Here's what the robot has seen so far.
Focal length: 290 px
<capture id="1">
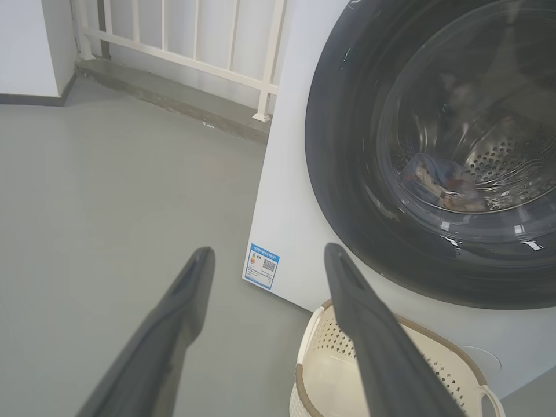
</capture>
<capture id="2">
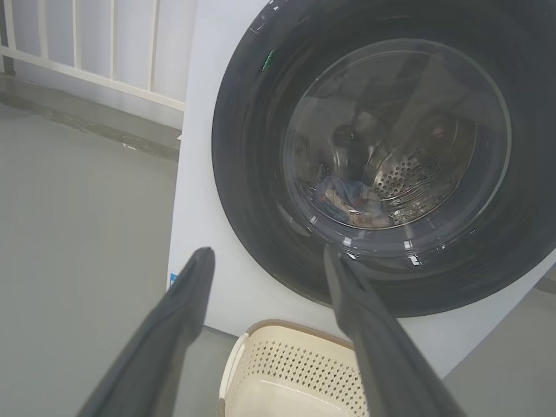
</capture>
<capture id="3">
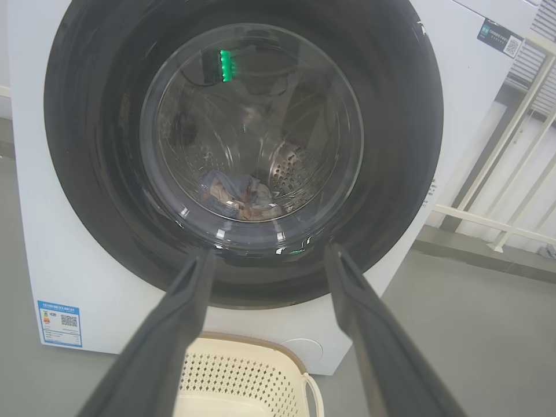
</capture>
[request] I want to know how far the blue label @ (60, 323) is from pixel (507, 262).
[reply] Approximately 1748 millimetres.
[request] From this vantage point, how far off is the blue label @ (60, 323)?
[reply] That's 463 millimetres.
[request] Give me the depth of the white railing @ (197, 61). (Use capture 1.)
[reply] 1139 millimetres or so.
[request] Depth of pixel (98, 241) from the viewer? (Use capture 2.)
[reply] It's about 724 millimetres away.
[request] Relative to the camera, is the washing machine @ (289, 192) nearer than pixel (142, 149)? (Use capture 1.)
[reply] Yes.
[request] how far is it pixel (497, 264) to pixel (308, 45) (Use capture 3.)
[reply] The distance is about 1555 millimetres.
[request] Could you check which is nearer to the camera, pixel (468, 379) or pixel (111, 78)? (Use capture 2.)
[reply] pixel (468, 379)
